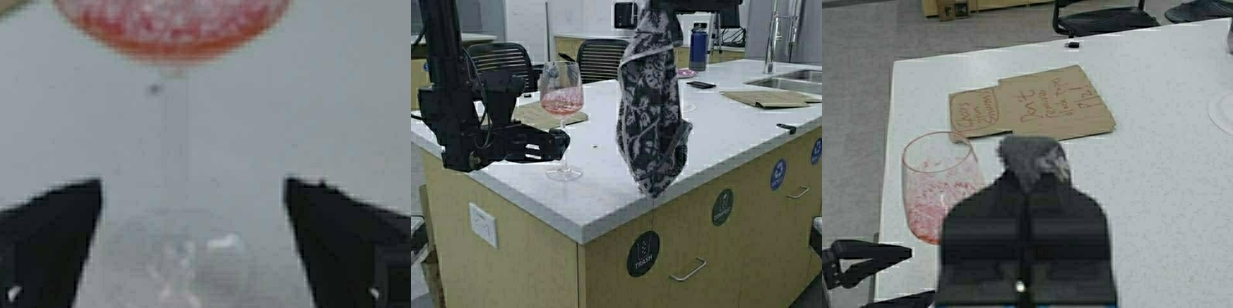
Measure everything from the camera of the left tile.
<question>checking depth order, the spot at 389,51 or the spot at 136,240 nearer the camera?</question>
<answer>The spot at 136,240</answer>
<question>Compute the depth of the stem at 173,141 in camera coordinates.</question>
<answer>0.266 m</answer>
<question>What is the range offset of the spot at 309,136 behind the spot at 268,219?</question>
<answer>0.057 m</answer>
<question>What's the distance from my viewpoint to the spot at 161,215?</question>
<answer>0.257 m</answer>
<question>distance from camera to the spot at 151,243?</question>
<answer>0.241 m</answer>
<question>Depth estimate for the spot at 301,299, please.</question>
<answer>0.215 m</answer>
